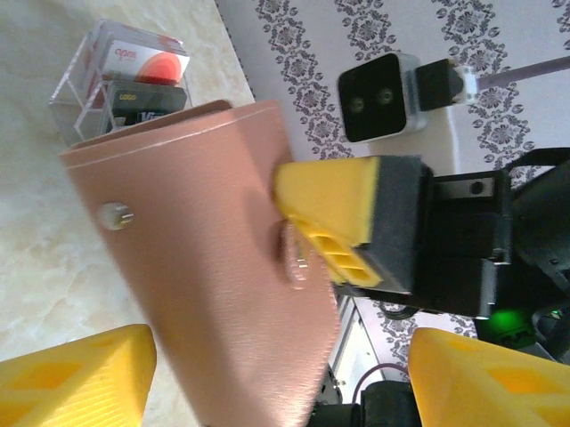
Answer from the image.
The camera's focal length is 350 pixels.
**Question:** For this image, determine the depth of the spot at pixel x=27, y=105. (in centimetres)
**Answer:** Approx. 25.4 cm

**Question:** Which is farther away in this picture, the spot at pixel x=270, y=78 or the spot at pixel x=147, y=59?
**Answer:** The spot at pixel x=270, y=78

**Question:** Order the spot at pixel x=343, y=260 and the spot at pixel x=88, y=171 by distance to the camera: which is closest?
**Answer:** The spot at pixel x=88, y=171

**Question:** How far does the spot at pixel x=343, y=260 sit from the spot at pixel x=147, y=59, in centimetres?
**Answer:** Approx. 23.6 cm

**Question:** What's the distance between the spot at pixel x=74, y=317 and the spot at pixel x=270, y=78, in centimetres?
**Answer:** Approx. 54.4 cm

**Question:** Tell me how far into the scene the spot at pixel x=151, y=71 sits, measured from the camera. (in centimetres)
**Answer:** Approx. 28.7 cm

